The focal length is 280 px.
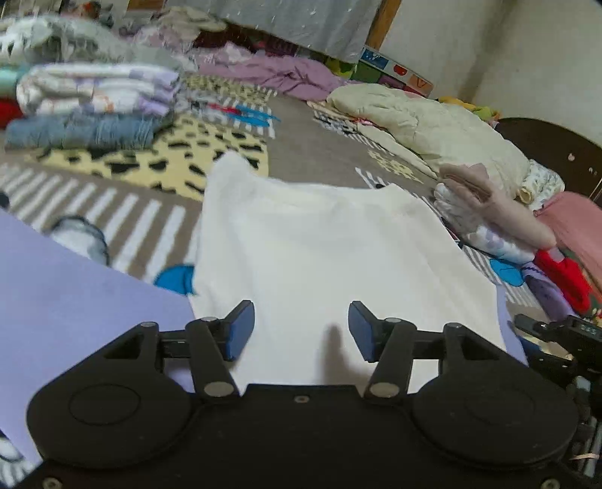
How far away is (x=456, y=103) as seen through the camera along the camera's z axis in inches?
52.85

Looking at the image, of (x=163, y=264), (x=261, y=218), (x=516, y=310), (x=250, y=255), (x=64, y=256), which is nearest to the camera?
(x=64, y=256)

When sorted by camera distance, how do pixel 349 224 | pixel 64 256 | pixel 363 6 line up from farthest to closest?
1. pixel 363 6
2. pixel 349 224
3. pixel 64 256

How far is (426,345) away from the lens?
90 mm

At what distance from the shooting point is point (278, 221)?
0.264m

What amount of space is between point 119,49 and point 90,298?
2.236 feet

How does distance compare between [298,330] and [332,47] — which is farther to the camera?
[332,47]

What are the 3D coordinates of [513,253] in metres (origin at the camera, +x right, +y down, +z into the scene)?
(0.416, 0.022, 0.438)

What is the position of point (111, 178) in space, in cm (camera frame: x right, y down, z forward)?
(-19.0, -6.4, 22.5)

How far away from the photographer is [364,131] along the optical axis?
897 millimetres

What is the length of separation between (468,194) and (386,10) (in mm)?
1490

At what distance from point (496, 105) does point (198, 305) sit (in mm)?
1902

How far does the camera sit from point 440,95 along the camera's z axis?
151.0 cm

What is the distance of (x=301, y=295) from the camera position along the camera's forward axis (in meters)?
0.202

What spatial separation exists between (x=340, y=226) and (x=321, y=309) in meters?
0.116

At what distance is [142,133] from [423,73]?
5.820 ft

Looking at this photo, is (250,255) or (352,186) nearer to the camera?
(250,255)

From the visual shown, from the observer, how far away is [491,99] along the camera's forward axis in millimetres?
1306

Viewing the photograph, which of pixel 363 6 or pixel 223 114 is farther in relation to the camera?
pixel 363 6

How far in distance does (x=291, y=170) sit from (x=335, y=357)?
0.290 meters

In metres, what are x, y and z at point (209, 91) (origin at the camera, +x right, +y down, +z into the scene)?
(-0.262, -0.424, 0.678)

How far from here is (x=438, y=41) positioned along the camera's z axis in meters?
1.294

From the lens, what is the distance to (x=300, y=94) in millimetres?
1071
